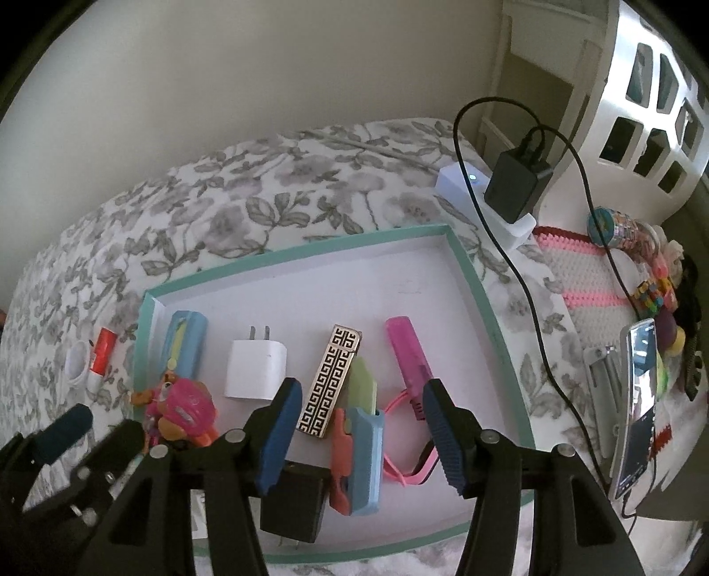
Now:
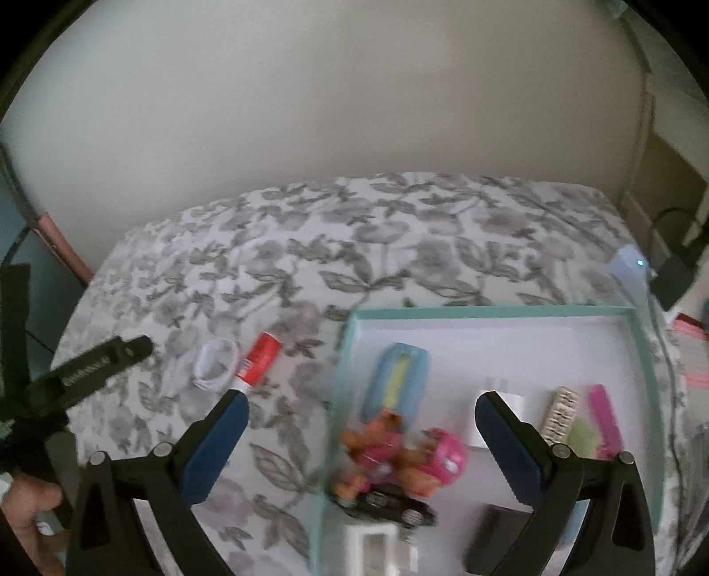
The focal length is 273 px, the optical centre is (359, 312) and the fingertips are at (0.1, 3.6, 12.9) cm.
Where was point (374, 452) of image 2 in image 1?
[147, 408]
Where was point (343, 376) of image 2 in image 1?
[141, 351]
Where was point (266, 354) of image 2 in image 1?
[104, 346]
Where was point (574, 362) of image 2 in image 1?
[370, 296]
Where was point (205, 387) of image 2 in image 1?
[73, 385]
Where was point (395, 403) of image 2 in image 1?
[175, 364]
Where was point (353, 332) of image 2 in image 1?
[150, 310]
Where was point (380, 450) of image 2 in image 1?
[150, 406]
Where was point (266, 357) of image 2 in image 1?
[105, 348]
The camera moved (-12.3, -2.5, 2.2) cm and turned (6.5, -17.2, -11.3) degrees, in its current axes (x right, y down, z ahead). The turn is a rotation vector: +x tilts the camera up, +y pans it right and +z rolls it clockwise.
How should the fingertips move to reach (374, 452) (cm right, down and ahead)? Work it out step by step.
Match in image 1: (147, 408)
Lens distortion: too large to triangulate
Estimated depth ≈ 15.0 cm
Right of the camera ≈ 0.9 cm
Down from the camera ≈ 8.5 cm
From the fingertips = (right, down, depth) − fingertips = (0.9, 8.5, 15.0) − (0.1, 3.6, 12.9) = (0.8, 4.9, 2.1) cm
Between the fingers? no
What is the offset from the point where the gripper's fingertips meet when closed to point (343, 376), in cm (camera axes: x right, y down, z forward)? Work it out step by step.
Match in image 1: (141, 351)
Lens distortion: too large to triangulate
Estimated depth ≈ 20.5 cm
Right of the camera ≈ -1.2 cm
Down from the camera ≈ 5.0 cm
From the fingertips = (right, down, depth) − fingertips = (-1.2, 5.0, 20.5) − (0.1, 3.6, 12.9) = (-1.3, 1.4, 7.6) cm
Between the fingers? no
